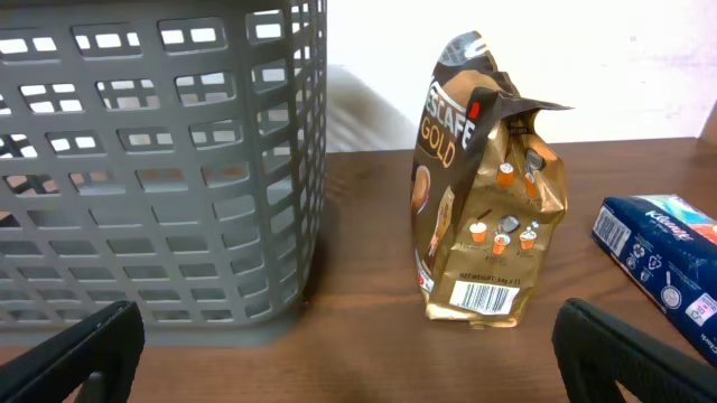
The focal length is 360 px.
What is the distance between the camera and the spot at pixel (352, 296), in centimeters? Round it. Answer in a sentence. The z-distance from the camera to the spot at pixel (352, 296) is 34 centimeters.
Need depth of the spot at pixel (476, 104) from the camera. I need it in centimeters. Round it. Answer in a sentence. In this image, the depth of the spot at pixel (476, 104) is roughly 25 centimeters.
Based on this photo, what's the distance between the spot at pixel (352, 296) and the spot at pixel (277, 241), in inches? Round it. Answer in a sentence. The distance from the spot at pixel (352, 296) to the spot at pixel (277, 241) is 5 inches.
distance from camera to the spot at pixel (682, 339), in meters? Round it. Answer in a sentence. The camera sees the spot at pixel (682, 339) at a depth of 0.28 meters.
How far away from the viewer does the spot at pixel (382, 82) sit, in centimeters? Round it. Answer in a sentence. The spot at pixel (382, 82) lies at roughly 58 centimeters from the camera.
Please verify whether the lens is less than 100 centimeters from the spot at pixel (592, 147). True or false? true
